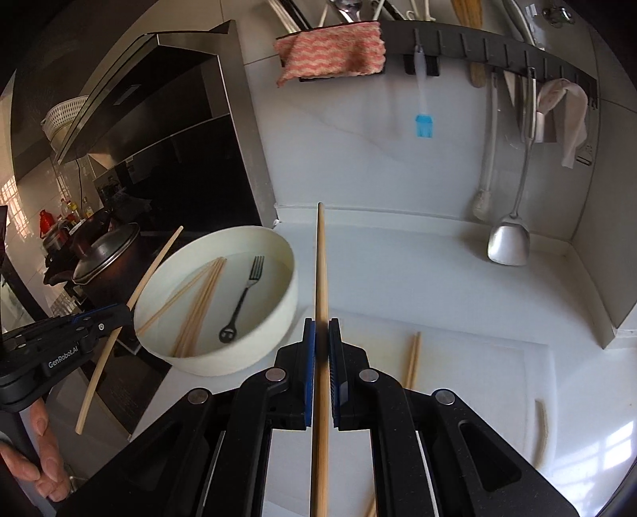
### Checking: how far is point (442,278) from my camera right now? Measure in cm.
Somewhere near 38 cm.

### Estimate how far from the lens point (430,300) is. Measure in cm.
35 cm or so.

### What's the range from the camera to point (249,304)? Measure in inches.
15 in or so.

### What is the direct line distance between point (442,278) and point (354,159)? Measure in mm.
Around 281 mm, point to point.

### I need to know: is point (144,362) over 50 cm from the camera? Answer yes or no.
No

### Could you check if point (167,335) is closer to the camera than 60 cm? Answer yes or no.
Yes

